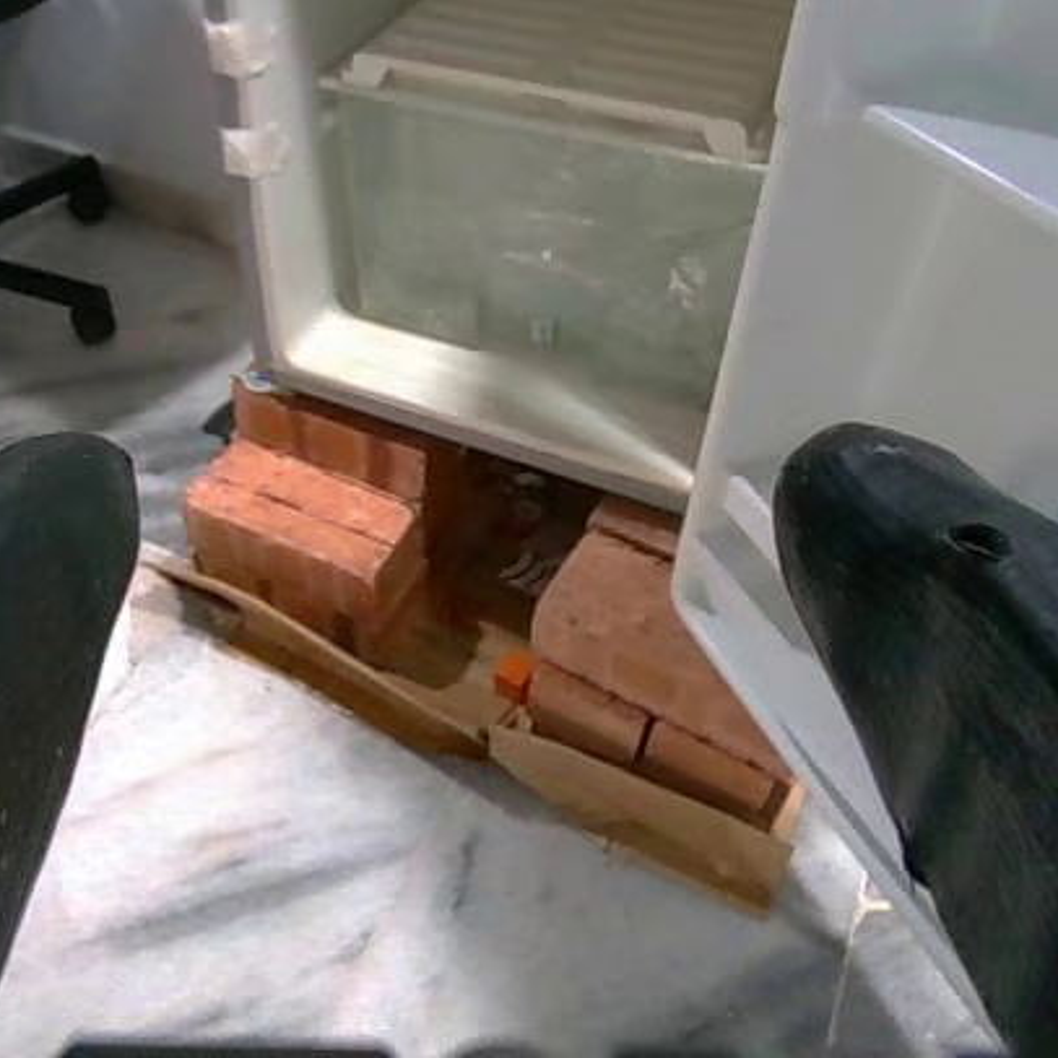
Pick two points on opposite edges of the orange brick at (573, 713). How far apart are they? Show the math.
Physical size ≈ 9.1 cm
Opposite edges: (531, 692), (640, 746)
Size in the image = √((640 − 531)² + (746 − 692)²) = 122 px
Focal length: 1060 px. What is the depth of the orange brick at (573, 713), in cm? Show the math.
Depth = focal length × physical size ÷ size in the image = 1060 × 9.1 ÷ 122 = 79.1 cm
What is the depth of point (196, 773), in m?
0.89
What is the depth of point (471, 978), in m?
0.76
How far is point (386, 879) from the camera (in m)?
0.82
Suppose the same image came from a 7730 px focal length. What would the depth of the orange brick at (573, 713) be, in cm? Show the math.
Depth = focal length × physical size ÷ size in the image = 7730 × 9.1 ÷ 122 = 576.6 cm
